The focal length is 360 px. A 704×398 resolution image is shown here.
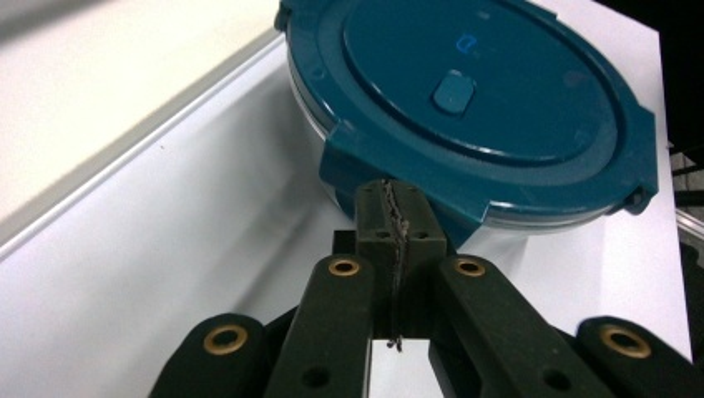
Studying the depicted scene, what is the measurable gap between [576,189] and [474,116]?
4.0cm

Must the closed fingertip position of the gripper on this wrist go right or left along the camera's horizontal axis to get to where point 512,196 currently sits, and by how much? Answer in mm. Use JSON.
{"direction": "right", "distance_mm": 38}

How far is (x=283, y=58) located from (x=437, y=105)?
0.468ft

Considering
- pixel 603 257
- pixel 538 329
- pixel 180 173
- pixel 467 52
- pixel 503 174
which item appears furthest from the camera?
pixel 603 257

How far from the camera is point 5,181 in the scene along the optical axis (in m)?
0.134

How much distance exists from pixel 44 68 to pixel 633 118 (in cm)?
25.9

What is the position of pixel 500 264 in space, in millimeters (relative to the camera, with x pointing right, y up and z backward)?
(72, -32, -175)

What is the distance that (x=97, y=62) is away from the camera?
6.94 inches

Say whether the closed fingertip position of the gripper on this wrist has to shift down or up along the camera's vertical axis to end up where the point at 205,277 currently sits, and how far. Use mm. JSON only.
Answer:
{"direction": "down", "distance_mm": 24}

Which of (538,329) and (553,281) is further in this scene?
(553,281)

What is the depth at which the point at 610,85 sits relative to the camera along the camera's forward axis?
0.152m

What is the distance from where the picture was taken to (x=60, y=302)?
0.419ft

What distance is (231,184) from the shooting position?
16.9cm

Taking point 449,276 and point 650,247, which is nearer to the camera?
point 449,276

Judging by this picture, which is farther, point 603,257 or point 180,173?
point 603,257

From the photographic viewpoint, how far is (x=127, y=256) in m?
0.141

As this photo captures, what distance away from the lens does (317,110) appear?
115mm

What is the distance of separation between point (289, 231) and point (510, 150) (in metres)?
0.096

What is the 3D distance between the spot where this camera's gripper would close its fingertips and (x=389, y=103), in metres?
0.038

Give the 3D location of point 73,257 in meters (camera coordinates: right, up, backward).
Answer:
(-0.107, -0.022, -0.137)

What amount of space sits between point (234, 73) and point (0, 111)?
104mm

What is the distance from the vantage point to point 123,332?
0.415ft

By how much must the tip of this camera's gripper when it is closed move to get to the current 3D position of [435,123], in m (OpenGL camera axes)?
(0.017, 0.032, -0.002)

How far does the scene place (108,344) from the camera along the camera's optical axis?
12.4 centimetres

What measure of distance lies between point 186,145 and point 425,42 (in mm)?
121

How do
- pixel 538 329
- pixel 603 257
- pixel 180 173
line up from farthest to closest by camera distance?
pixel 603 257 → pixel 180 173 → pixel 538 329

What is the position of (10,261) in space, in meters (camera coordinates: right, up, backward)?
(-0.126, -0.023, -0.132)
